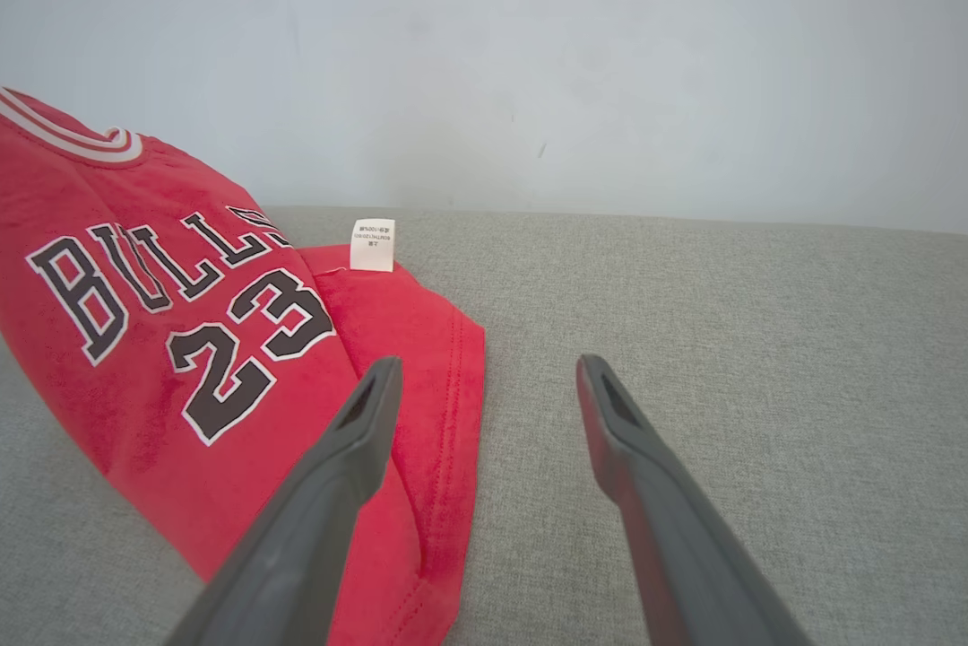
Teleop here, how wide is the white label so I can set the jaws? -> About 2.5 cm, judging by the image.
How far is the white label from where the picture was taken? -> That's 25.1 cm.
